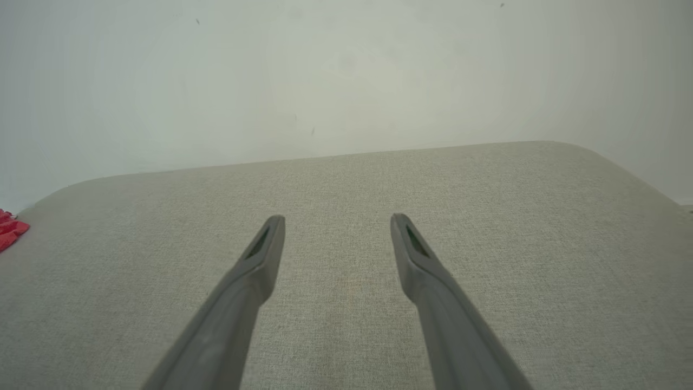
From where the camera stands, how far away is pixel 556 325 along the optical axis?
0.622 feet

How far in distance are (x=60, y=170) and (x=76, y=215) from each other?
535mm

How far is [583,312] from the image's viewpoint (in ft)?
0.637

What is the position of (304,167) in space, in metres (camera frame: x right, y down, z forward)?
(-0.072, -0.083, 0.447)

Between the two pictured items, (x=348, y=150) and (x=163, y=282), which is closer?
(x=163, y=282)

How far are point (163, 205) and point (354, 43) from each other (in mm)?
450

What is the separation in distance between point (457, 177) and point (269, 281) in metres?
0.323

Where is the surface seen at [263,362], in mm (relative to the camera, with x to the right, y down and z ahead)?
(-62, 109, 195)

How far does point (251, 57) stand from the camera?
53.8cm

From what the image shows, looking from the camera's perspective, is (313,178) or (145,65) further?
(145,65)

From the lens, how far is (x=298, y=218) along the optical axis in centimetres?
31.4

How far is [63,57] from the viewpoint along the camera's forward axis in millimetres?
547

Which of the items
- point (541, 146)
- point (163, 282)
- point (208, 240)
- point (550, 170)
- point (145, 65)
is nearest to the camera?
point (163, 282)

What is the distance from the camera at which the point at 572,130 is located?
578 millimetres

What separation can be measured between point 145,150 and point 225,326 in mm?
802

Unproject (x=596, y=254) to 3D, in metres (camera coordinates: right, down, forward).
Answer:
(0.227, 0.036, 0.232)

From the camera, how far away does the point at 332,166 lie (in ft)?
1.432

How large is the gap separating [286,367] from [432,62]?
0.577 meters

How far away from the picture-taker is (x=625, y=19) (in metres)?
0.454

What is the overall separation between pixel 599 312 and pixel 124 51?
867 mm

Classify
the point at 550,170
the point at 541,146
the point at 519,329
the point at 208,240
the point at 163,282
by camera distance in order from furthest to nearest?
the point at 541,146 > the point at 550,170 > the point at 208,240 > the point at 163,282 > the point at 519,329

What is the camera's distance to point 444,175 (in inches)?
14.20

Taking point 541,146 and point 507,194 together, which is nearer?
point 507,194
